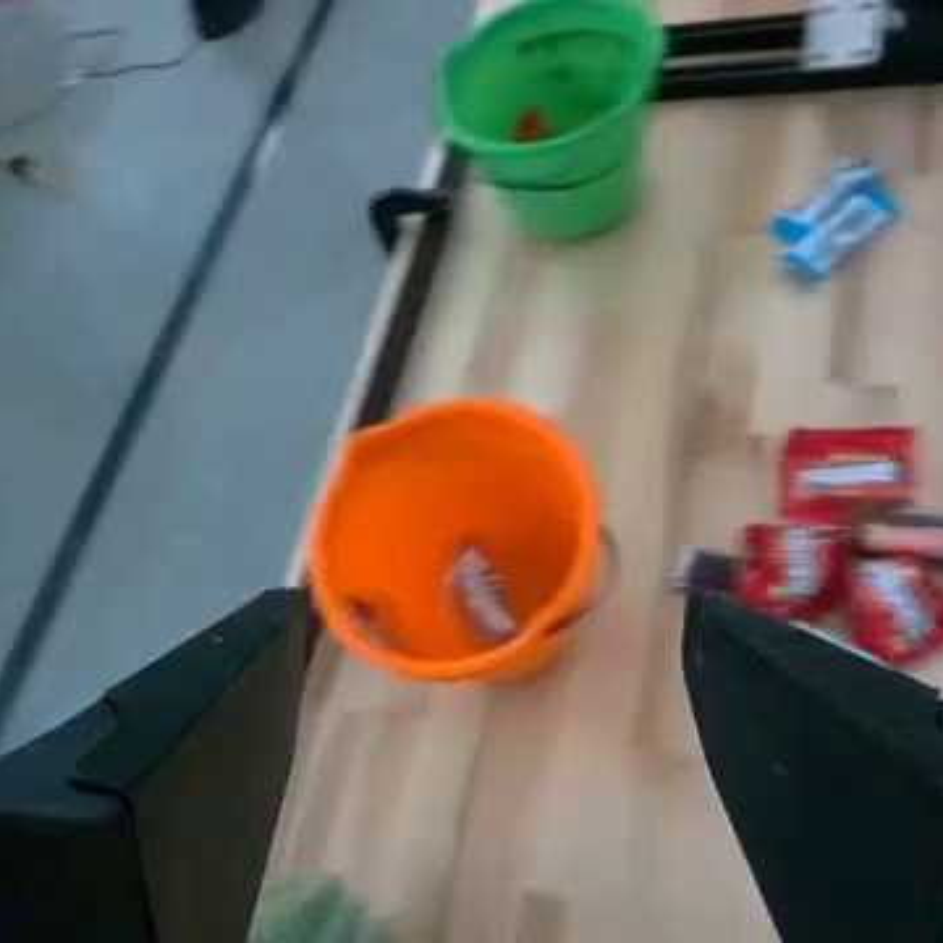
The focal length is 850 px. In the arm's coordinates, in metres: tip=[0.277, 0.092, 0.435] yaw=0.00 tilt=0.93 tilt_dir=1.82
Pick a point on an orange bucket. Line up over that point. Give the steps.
Orange bucket: pixel (459, 485)
Where the gripper would land: (693, 899)
Offset right in the picture ≈ -0.106 m
Offset up in the picture ≈ 0.243 m
Picture right, in the arm's axes = (cos(yaw), sin(yaw)) = (cos(0.00), sin(0.00)) = (1.000, 0.000)
Picture up, in the arm's axes = (-sin(yaw), cos(yaw)) = (0.000, 1.000)
Move = offset right × picture right + offset up × picture up = -0.106 × (1.000, 0.000) + 0.243 × (0.000, 1.000) = (-0.106, 0.243) m
Target = tip + move = (0.277, 0.092) + (-0.106, 0.243) = (0.171, 0.335) m
Distance to move = √((-0.106)² + 0.243²) = 0.265 m
Already lined up (within 0.02 m)? 0.265 ≥ 0.02, so no
